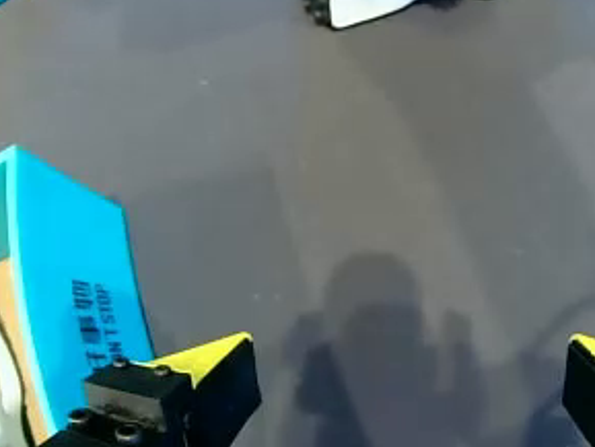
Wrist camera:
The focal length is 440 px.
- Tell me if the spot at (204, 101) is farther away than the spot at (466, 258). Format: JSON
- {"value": true}
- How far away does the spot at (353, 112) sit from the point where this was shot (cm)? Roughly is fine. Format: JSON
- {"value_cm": 36}
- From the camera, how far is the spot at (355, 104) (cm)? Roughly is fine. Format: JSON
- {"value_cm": 36}
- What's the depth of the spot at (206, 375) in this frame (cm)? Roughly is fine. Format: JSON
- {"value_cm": 9}
